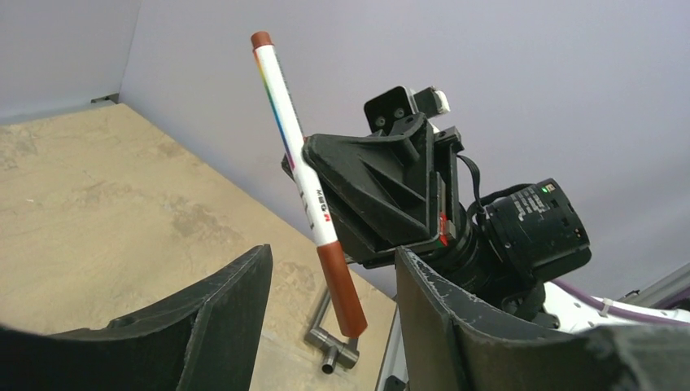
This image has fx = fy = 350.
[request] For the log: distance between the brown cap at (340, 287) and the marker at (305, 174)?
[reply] I get 0.050 m.
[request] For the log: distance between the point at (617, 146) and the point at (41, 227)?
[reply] I get 0.820 m.
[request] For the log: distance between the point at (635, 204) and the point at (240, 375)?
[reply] I get 0.659 m.
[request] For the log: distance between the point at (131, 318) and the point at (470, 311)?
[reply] I get 0.079 m.
